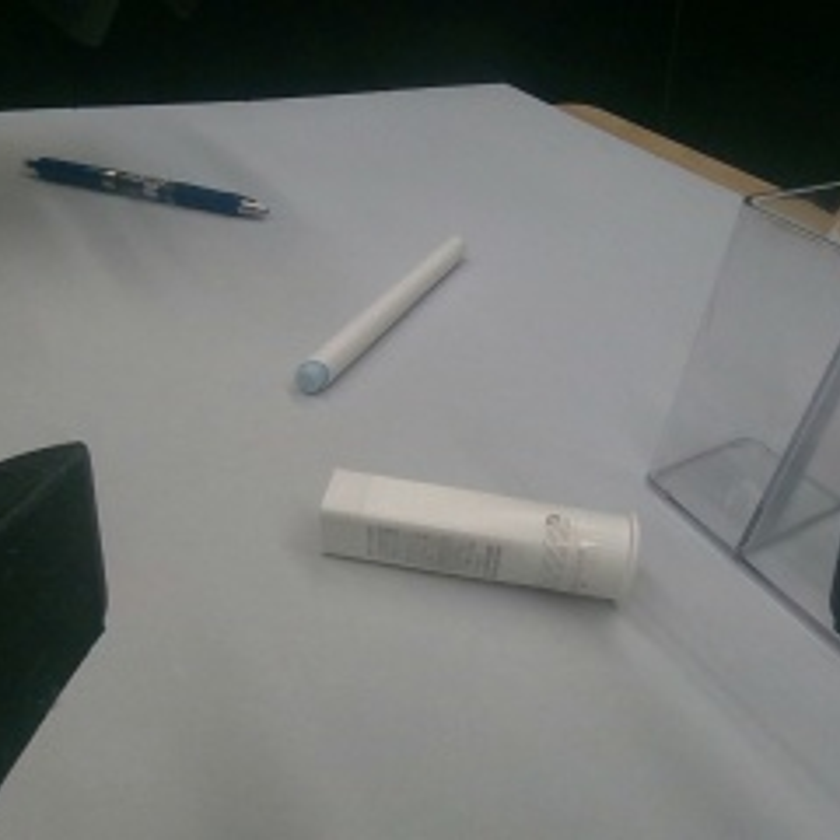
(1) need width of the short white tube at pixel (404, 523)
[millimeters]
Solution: I'd say 23 mm.
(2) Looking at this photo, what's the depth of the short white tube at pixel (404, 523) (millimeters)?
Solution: About 213 mm.
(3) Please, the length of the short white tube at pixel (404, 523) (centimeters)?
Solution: Around 8.6 cm, longest side.
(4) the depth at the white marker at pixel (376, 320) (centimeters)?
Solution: Around 32.0 cm.
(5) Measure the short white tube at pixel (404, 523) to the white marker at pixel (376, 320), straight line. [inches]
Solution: That's roughly 5.1 in.
